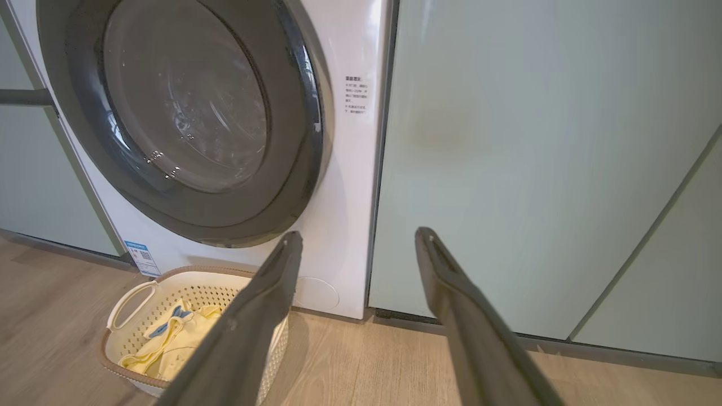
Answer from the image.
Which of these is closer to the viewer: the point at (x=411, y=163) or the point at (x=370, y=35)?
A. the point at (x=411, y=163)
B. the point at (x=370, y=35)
B. the point at (x=370, y=35)
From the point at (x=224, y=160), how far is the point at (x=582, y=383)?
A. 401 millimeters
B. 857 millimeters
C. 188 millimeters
B. 857 millimeters
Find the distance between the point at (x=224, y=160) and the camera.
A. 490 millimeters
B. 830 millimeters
A. 490 millimeters
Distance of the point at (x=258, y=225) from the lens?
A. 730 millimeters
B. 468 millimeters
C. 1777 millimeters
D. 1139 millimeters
B. 468 millimeters
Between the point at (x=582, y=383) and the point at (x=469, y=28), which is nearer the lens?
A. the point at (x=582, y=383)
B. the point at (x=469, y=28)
B. the point at (x=469, y=28)
